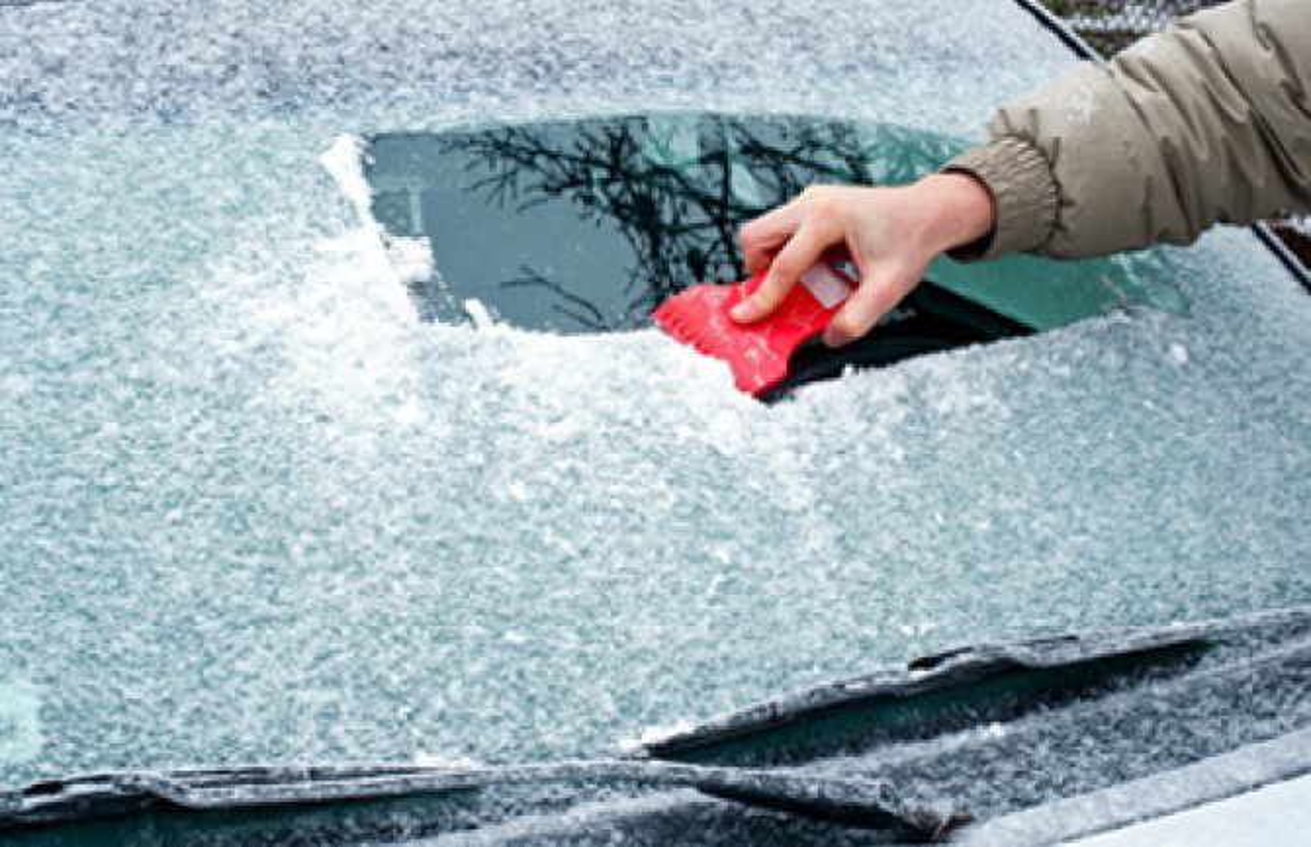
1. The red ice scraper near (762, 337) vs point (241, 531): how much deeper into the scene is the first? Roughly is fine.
15cm
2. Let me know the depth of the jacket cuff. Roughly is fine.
123cm
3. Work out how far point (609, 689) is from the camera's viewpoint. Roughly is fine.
101cm
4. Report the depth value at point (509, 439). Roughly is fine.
108cm
